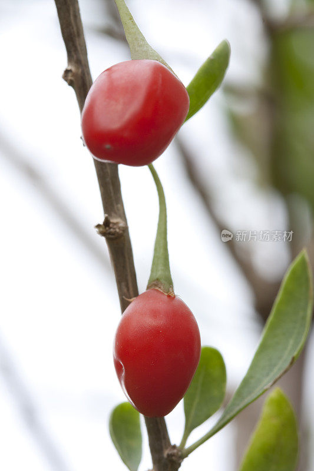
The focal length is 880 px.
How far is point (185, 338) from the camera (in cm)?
9.8
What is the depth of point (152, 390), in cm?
9.7
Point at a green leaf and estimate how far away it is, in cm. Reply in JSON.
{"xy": [274, 342], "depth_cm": 11.8}
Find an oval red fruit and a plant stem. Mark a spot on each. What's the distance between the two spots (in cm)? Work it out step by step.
Oval red fruit: pixel (156, 351), depth ≈ 9.6 cm
Plant stem: pixel (160, 245), depth ≈ 10.5 cm
Gap in the image plane ≈ 1.2 cm
Depth gap = 10.5 − 9.6 = 0.9 cm
Distance = √(gap in the image plane² + depth gap²) = √(1.2² + 0.9²) = 1.5 cm
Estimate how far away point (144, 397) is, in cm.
9.7
